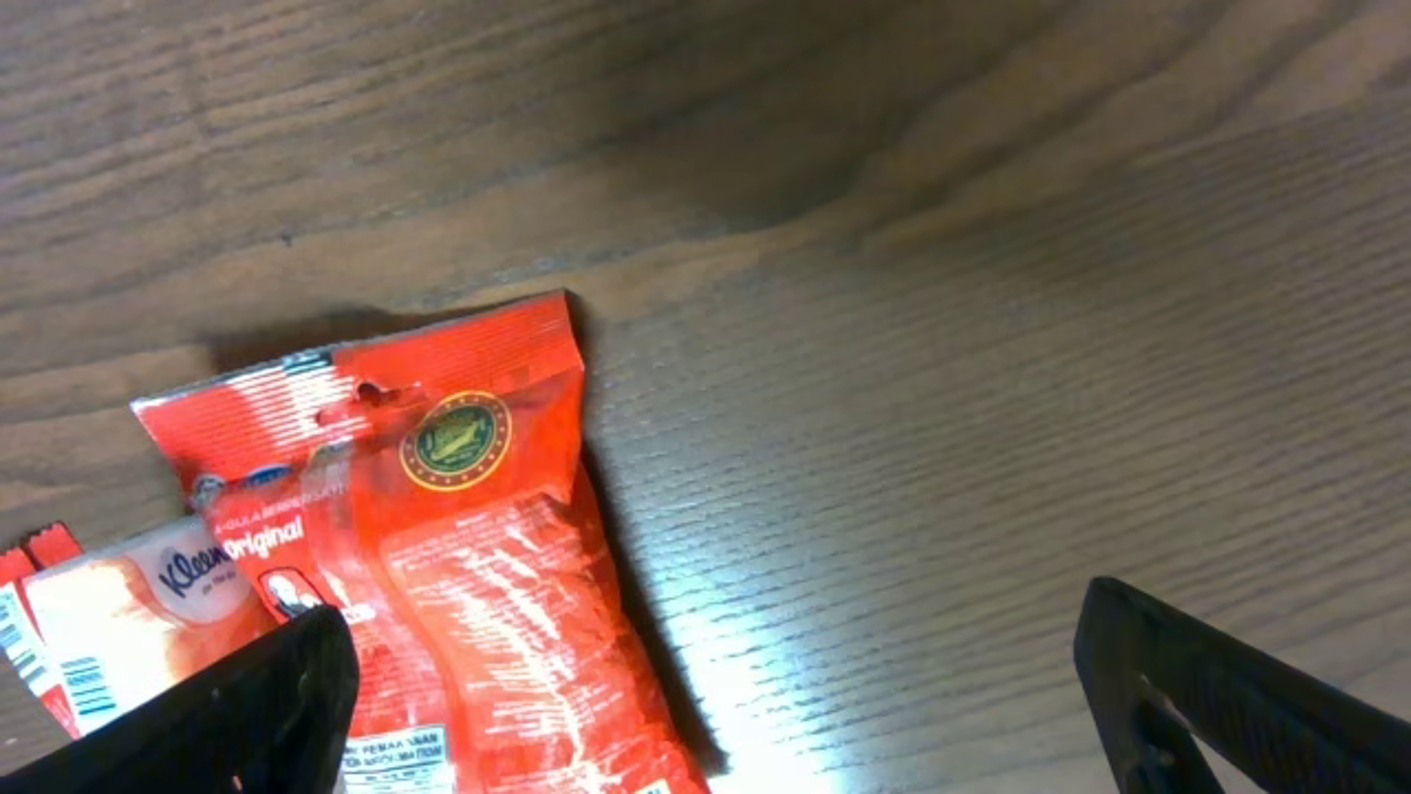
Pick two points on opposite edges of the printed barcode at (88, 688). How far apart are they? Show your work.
Real size ≈ 1.3 cm
Edges: (79, 660), (97, 712)
Size in the image = √((97 - 79)² + (712 - 660)²) = 55 px
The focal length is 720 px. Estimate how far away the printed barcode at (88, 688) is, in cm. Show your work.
Distance from the camera = focal length × real size / size in the image = 720 × 1.3 / 55 = 17.0 cm
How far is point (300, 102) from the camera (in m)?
0.20
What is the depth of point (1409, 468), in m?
0.20
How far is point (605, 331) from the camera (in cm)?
20.3
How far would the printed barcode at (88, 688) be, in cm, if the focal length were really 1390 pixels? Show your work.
Distance from the camera = focal length × real size / size in the image = 1390 × 1.3 / 55 = 32.9 cm
